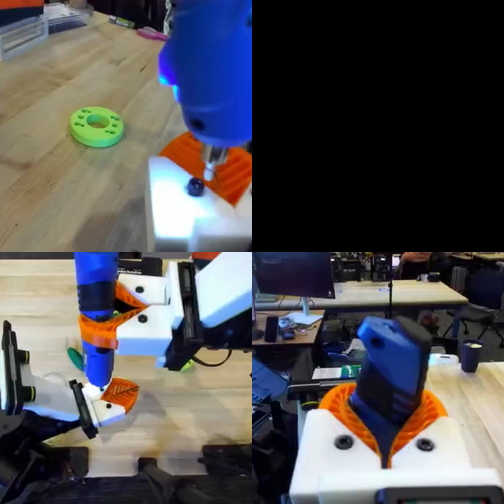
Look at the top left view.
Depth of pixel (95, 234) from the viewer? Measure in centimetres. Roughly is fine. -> Approx. 29 centimetres.
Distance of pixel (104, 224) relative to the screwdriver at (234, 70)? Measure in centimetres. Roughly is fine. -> Approx. 27 centimetres.
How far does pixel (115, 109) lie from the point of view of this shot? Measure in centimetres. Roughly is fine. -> Approx. 49 centimetres.
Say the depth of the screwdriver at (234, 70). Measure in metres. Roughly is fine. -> Approx. 0.07 metres.
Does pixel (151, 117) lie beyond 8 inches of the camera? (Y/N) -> Y.
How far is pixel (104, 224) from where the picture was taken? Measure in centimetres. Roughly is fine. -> Approx. 30 centimetres.
